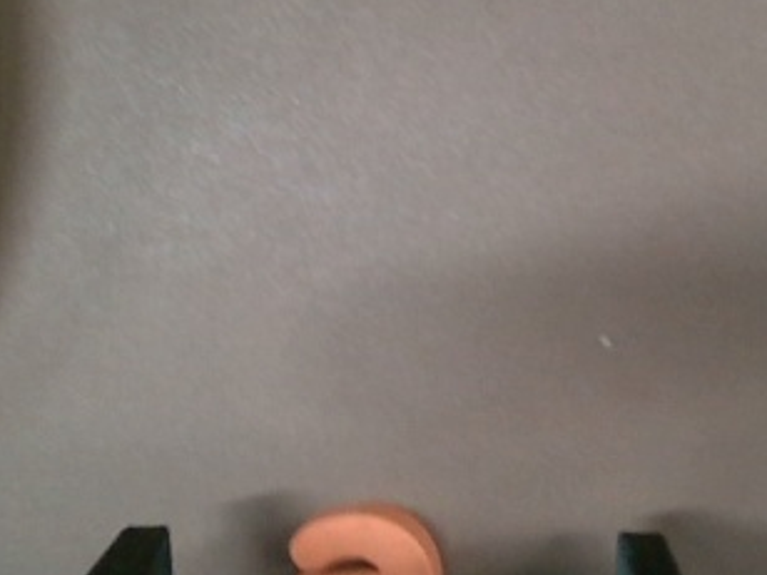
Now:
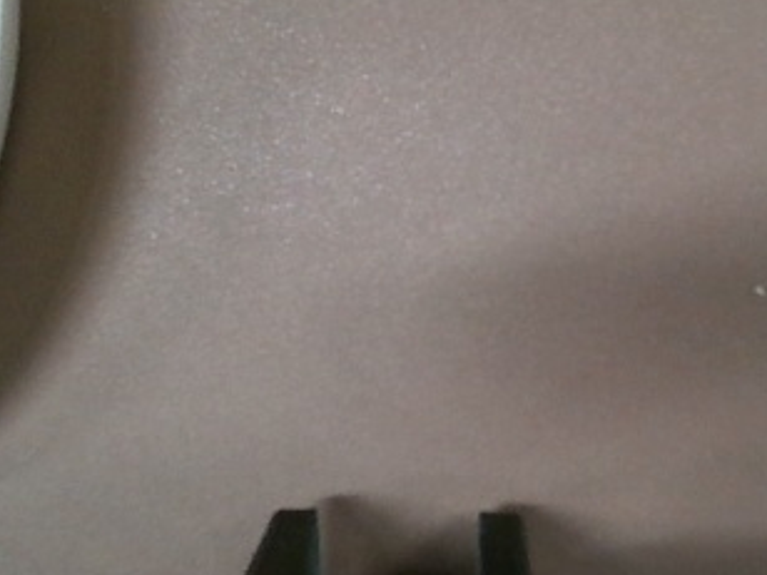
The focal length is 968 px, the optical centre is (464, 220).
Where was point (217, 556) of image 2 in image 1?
hidden
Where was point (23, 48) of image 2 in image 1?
out of view
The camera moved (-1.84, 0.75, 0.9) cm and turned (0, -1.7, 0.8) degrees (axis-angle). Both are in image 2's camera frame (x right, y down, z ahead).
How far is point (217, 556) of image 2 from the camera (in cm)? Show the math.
Match in image 1: hidden, so can't triangulate
Depth ~ 17.0 cm
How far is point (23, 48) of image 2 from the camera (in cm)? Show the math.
Match in image 1: out of view, so can't triangulate
Depth ~ 17.6 cm
